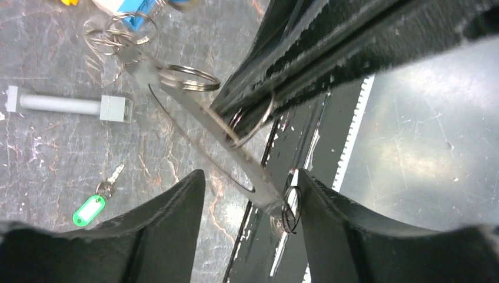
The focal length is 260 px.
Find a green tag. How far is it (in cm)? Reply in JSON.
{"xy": [92, 206], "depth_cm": 34.4}
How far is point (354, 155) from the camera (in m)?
0.41
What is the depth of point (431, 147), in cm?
42.9
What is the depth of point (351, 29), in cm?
6.5
